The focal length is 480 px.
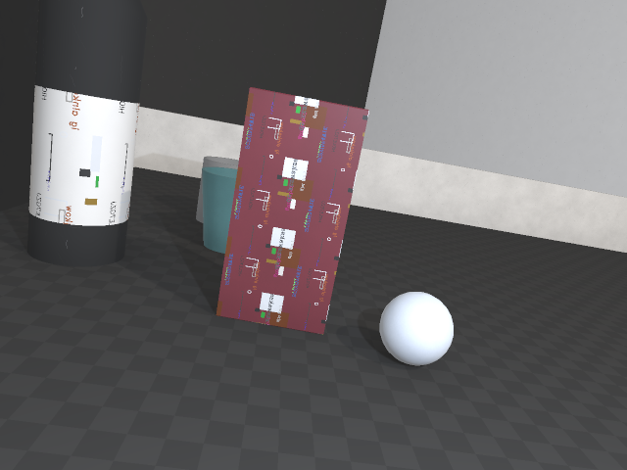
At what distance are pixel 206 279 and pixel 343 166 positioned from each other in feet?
0.63

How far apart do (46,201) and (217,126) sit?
2.151 feet

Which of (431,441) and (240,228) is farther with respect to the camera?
(240,228)

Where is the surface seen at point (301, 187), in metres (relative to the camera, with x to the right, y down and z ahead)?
(-0.009, -0.037, 0.369)

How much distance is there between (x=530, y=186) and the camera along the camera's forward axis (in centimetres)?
111.7

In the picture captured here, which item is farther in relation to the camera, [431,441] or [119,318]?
[119,318]

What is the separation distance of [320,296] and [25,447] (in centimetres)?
22.4

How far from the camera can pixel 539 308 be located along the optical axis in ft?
1.91

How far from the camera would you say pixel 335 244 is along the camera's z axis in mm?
379

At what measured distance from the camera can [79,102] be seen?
15.98 inches

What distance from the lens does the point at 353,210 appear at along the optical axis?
1.04 m

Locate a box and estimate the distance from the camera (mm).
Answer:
(290, 210), 373 mm

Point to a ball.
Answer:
[416, 328]

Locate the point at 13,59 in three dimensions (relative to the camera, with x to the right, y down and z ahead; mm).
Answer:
(-1181, -691, 1874)

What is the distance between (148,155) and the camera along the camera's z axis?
3.458 feet

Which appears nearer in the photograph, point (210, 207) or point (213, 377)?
point (213, 377)

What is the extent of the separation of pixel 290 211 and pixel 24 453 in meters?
0.23

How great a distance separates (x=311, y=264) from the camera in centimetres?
38.3

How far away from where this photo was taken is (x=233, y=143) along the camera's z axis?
105.7 cm
